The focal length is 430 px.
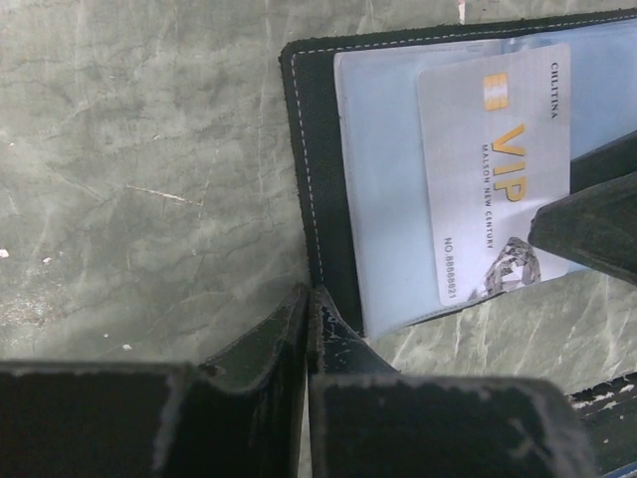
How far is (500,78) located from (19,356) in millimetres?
176

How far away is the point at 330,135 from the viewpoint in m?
0.13

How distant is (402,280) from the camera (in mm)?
154

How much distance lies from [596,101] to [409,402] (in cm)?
17.3

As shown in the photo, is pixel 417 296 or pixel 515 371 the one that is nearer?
pixel 417 296

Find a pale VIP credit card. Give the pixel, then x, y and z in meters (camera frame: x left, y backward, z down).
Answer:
(494, 169), at (-0.061, -0.149, -0.024)

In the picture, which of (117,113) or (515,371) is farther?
(515,371)

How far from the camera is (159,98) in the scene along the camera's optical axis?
0.402 feet

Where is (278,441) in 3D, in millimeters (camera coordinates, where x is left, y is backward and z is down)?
(6, -63, 30)

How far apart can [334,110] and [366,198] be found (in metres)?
0.03

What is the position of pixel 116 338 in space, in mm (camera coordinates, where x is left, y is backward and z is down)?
(64, -137, 31)

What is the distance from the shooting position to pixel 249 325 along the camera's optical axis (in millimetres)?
150

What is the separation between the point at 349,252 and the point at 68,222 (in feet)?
0.28

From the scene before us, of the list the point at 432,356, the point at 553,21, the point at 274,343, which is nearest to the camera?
the point at 274,343

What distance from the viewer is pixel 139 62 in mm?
119

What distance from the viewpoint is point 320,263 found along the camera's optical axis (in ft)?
0.48

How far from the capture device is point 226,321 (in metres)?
0.15

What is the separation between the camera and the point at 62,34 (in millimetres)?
111
